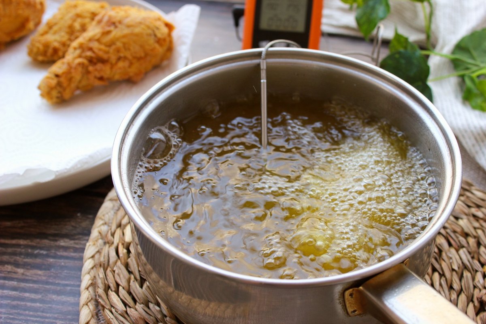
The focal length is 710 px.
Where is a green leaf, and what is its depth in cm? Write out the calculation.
Pixel: (409, 69)
Opposite edges: (390, 54), (432, 98)
Apparent size = √((432 - 390)² + (98 - 54)²) = 61 px
Physical size ≈ 4.6 cm
Depth = focal length × physical size / apparent size = 710 × 4.6 / 61 = 53.5 cm
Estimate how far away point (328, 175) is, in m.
0.420
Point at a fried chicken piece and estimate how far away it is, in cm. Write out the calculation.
Pixel: (110, 53)
Opposite edges: (40, 90), (169, 22)
Apparent size = √((169 - 40)² + (90 - 22)²) = 146 px
Physical size ≈ 11.1 cm
Depth = focal length × physical size / apparent size = 710 × 11.1 / 146 = 54.0 cm
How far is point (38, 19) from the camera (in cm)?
61.2
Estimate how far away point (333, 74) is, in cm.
44.4
